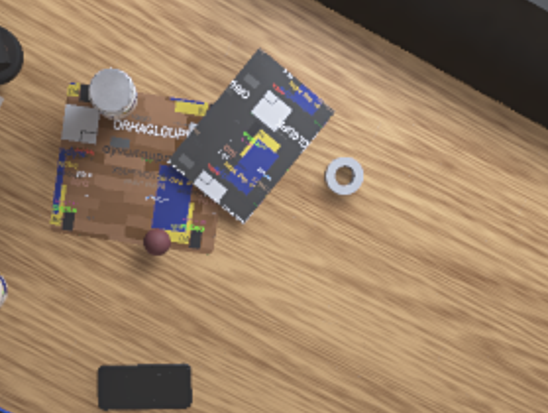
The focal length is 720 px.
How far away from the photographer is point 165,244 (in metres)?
1.091

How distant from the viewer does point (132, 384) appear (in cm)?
112.3

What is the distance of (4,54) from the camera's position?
3.243ft

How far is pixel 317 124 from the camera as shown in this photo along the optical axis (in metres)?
1.138

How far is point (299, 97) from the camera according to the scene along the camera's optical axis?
1133mm

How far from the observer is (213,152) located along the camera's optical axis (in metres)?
1.117

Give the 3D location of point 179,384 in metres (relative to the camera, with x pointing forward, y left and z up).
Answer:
(1.133, 0.151, -0.284)

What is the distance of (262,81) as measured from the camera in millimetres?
1124

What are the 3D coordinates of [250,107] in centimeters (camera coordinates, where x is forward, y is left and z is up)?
(112.3, 3.8, 15.2)

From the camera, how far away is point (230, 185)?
1.123 m

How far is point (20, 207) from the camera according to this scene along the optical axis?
1.097m
